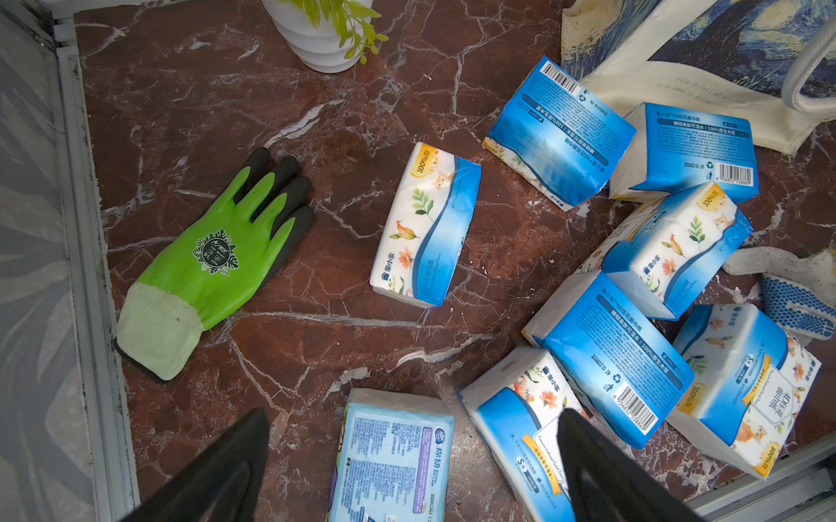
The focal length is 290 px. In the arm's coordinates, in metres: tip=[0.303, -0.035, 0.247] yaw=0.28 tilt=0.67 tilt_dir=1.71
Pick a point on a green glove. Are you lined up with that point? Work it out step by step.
Green glove: pixel (204, 276)
Where the gripper would land if lowered vertically: (393, 352)
Gap right in the image ≈ -0.195 m
Gap up in the image ≈ 0.075 m
Image right, in the arm's axes = (cos(yaw), sin(yaw)) = (cos(0.28), sin(0.28)) = (0.961, 0.276)
Image up, in the arm's axes = (-sin(yaw), cos(yaw)) = (-0.276, 0.961)
Move = gap right × image right + gap up × image up = -0.195 × (0.961, 0.276) + 0.075 × (-0.276, 0.961) = (-0.208, 0.018) m
Goal = tip + move = (0.303, -0.035) + (-0.208, 0.018) = (0.095, -0.017) m
Distance to move = √((-0.208)² + 0.018²) = 0.209 m
Lined up (within 0.02 m)? 0.209 ≥ 0.02, so no
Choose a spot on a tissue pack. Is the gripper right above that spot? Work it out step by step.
Tissue pack: pixel (558, 136)
Where the gripper would land if lowered vertically: (393, 352)
Gap right in the image ≈ 0.167 m
Gap up in the image ≈ 0.207 m
Image right, in the arm's axes = (cos(yaw), sin(yaw)) = (cos(0.28), sin(0.28)) = (0.961, 0.276)
Image up, in the arm's axes = (-sin(yaw), cos(yaw)) = (-0.276, 0.961)
Move = gap right × image right + gap up × image up = 0.167 × (0.961, 0.276) + 0.207 × (-0.276, 0.961) = (0.103, 0.245) m
Goal = tip + move = (0.303, -0.035) + (0.103, 0.245) = (0.406, 0.210) m
Distance to move = √(0.103² + 0.245²) = 0.266 m
Lined up (within 0.02 m)? 0.266 ≥ 0.02, so no
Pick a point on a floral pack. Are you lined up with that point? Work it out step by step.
Floral pack: pixel (666, 251)
Where the gripper would land if lowered vertically: (393, 352)
Gap right in the image ≈ 0.256 m
Gap up in the image ≈ 0.092 m
Image right, in the arm's axes = (cos(yaw), sin(yaw)) = (cos(0.28), sin(0.28)) = (0.961, 0.276)
Image up, in the arm's axes = (-sin(yaw), cos(yaw)) = (-0.276, 0.961)
Move = gap right × image right + gap up × image up = 0.256 × (0.961, 0.276) + 0.092 × (-0.276, 0.961) = (0.221, 0.159) m
Goal = tip + move = (0.303, -0.035) + (0.221, 0.159) = (0.524, 0.124) m
Distance to move = √(0.221² + 0.159²) = 0.272 m
Lined up (within 0.02 m)? 0.272 ≥ 0.02, so no
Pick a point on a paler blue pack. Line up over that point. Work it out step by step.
Paler blue pack: pixel (692, 147)
Where the gripper would land if lowered vertically: (393, 352)
Gap right in the image ≈ 0.321 m
Gap up in the image ≈ 0.205 m
Image right, in the arm's axes = (cos(yaw), sin(yaw)) = (cos(0.28), sin(0.28)) = (0.961, 0.276)
Image up, in the arm's axes = (-sin(yaw), cos(yaw)) = (-0.276, 0.961)
Move = gap right × image right + gap up × image up = 0.321 × (0.961, 0.276) + 0.205 × (-0.276, 0.961) = (0.252, 0.286) m
Goal = tip + move = (0.303, -0.035) + (0.252, 0.286) = (0.555, 0.251) m
Distance to move = √(0.252² + 0.286²) = 0.381 m
Lined up already (within 0.02 m)? 0.381 ≥ 0.02, so no
